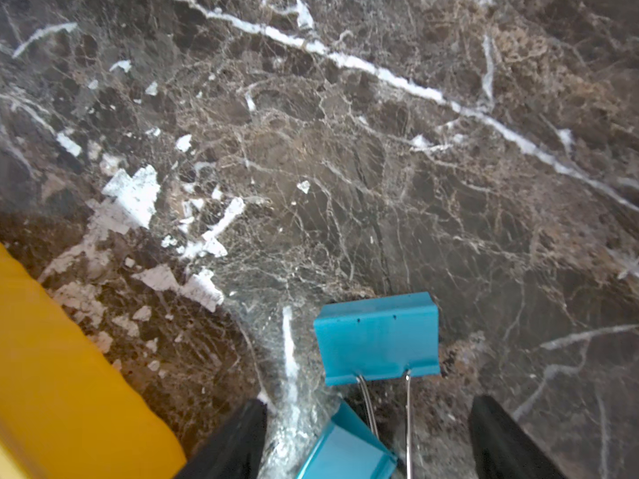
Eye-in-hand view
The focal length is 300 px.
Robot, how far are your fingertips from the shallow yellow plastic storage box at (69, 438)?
3.9 inches
